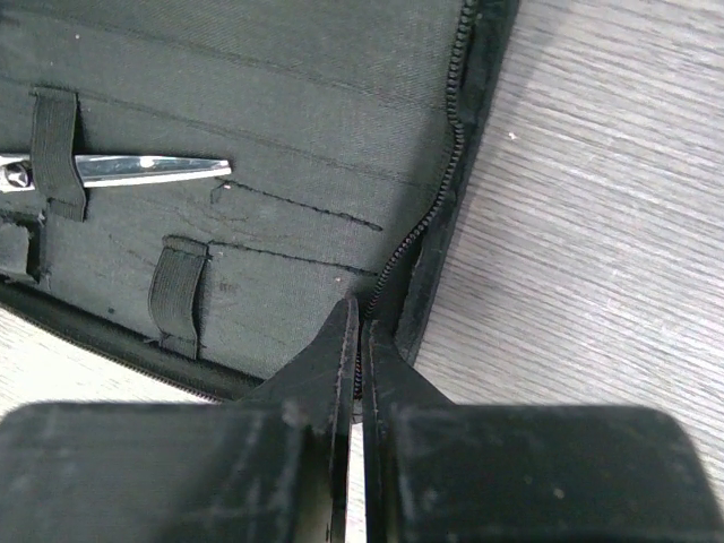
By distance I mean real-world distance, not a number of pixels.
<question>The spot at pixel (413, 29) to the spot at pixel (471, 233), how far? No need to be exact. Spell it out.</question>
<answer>Six centimetres</answer>
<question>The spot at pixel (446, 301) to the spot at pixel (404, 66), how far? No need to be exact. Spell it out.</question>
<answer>Seven centimetres</answer>
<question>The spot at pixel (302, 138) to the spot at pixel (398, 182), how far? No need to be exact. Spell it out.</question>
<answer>Three centimetres</answer>
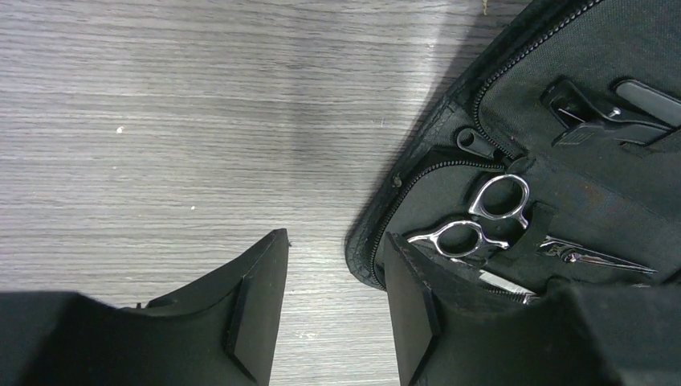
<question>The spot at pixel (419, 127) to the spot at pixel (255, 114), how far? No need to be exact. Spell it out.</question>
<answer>Seven centimetres</answer>
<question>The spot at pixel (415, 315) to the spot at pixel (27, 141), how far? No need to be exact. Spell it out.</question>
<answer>Seventeen centimetres</answer>
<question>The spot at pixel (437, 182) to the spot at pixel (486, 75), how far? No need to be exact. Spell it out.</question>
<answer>Five centimetres</answer>
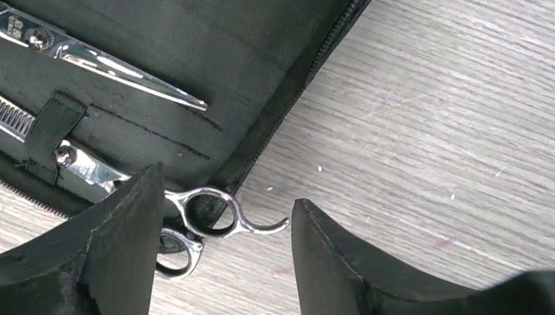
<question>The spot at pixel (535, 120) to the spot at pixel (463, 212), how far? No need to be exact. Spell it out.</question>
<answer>Five centimetres</answer>
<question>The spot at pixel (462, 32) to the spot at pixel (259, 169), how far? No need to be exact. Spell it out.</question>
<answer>Nine centimetres</answer>
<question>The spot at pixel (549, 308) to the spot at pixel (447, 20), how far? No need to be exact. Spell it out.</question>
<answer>Fifteen centimetres</answer>
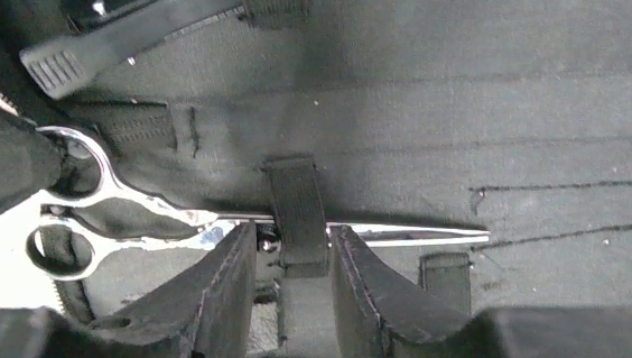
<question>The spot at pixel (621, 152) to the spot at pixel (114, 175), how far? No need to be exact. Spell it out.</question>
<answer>Sixteen centimetres</answer>
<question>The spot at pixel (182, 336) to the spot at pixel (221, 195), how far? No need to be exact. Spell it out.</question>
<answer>Ten centimetres</answer>
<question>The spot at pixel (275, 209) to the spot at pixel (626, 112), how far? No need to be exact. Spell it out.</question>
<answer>Eleven centimetres</answer>
